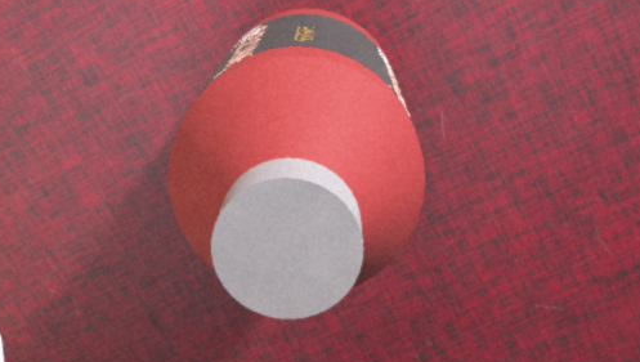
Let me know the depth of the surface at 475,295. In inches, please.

About 12.3 in.

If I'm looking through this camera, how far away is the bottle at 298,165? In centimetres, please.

It's about 16.5 cm away.

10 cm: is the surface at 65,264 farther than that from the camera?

yes

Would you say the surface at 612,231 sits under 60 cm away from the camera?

yes

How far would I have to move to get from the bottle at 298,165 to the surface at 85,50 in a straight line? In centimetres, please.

It's about 14.9 cm.

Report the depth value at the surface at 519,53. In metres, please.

0.283 m or so.

